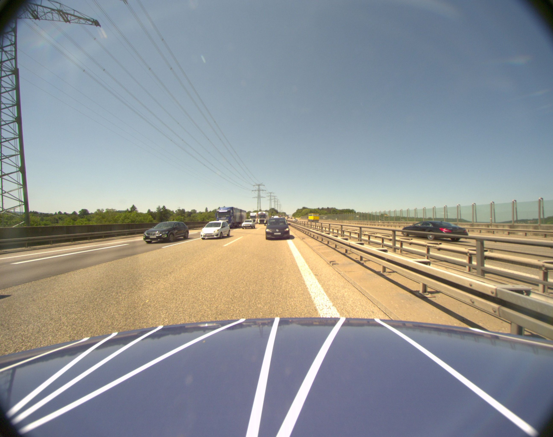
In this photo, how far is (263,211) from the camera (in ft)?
205

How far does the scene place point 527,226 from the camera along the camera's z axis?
1863 cm

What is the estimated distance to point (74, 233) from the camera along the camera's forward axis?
15.8 meters

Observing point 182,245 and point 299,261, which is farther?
point 182,245

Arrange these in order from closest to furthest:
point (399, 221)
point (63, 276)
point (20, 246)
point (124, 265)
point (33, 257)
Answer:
point (63, 276) < point (124, 265) < point (33, 257) < point (20, 246) < point (399, 221)

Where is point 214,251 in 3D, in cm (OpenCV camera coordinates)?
(-336, 163, 1029)

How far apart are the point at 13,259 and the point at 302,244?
14.8 m

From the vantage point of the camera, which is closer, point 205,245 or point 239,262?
point 239,262

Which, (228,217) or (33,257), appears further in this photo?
(228,217)

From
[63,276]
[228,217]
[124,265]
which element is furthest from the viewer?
[228,217]

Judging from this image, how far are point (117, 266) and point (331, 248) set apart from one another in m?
8.98

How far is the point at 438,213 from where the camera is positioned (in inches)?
1163

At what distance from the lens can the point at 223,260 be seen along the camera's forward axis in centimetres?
801

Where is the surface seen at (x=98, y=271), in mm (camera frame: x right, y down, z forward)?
(-6170, 1762, 6677)

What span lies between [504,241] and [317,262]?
1018 centimetres

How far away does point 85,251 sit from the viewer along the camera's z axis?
11.6m

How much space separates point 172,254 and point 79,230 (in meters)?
13.1

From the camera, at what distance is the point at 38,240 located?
41.1ft

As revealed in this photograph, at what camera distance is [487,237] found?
409 inches

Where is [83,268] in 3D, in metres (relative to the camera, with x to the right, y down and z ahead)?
(-7.24, 1.78, 7.22)

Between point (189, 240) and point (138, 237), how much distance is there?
27.1ft

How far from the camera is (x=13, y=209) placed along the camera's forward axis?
92.5 feet

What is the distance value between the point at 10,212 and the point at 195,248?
37.3m
